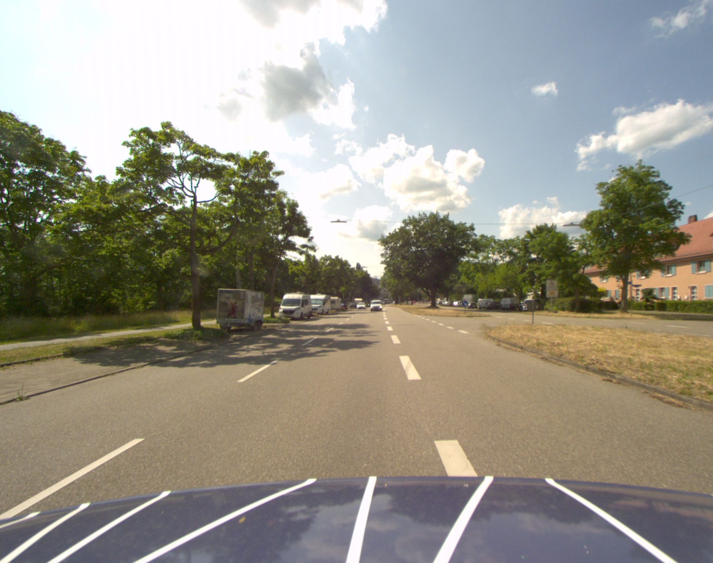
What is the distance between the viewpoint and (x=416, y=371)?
27.8ft

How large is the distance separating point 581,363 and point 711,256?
41.9 meters

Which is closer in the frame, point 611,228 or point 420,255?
point 611,228

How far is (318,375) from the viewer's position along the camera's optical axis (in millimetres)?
8067

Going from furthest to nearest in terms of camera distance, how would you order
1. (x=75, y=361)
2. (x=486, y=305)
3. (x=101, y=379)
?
(x=486, y=305), (x=75, y=361), (x=101, y=379)

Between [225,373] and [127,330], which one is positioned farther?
[127,330]

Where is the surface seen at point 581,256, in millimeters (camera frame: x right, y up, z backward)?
(23209, 2546, -34457)

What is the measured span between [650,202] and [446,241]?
26904mm

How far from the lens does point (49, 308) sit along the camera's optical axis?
84.1 feet

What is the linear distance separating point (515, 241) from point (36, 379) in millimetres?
83547

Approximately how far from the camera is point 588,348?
9996 millimetres

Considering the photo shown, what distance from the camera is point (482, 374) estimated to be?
7.91 meters

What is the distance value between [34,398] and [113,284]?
2407 centimetres

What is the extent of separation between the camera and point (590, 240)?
1306 inches

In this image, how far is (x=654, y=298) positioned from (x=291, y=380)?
5138 centimetres

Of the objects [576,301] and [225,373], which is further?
[576,301]

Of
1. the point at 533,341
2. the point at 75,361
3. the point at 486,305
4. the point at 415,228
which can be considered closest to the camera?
the point at 75,361

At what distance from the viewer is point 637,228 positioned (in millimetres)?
27951

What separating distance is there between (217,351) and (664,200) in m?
40.3

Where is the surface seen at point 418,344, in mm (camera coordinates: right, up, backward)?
(2509, -2531, -13373)

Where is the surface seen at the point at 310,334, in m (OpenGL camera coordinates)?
(-2.45, -2.92, -18.73)

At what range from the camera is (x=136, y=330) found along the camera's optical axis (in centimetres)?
1970

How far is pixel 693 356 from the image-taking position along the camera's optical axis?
27.4 feet
